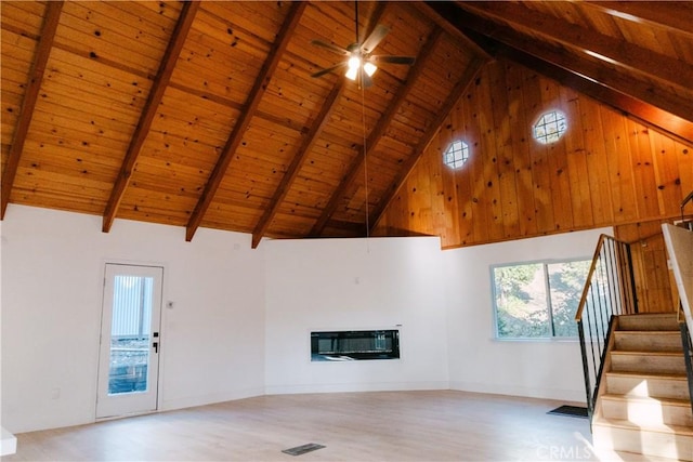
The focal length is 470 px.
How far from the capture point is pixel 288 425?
5.60 meters

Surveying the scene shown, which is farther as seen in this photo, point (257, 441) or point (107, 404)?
point (107, 404)

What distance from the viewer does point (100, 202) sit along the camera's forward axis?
20.8ft

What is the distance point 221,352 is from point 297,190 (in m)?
2.88

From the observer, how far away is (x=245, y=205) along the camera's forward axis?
7.67m

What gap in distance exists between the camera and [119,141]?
5898 mm

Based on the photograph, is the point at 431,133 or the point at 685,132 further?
the point at 431,133

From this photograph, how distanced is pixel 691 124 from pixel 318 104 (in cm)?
475

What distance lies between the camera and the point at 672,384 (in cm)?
429

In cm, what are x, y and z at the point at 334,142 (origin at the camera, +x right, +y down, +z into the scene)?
(-20, -143, 762)

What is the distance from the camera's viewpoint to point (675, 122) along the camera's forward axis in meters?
5.78

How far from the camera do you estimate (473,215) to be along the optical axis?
310 inches

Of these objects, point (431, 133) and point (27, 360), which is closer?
point (27, 360)

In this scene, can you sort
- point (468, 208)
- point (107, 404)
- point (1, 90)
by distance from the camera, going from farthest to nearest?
point (468, 208), point (107, 404), point (1, 90)

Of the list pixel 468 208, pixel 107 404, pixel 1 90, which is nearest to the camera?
pixel 1 90

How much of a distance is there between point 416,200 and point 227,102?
3.91 meters

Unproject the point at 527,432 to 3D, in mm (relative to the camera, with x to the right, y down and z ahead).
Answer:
(1901, 2111, 4949)

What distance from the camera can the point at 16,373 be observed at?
214 inches

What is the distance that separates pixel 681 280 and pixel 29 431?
6.88m

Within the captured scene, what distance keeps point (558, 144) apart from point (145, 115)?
5738mm

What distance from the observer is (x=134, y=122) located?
5.82 metres

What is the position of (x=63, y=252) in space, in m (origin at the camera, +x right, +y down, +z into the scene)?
(-3.61, 0.28, 6.01)

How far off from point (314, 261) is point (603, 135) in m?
4.84
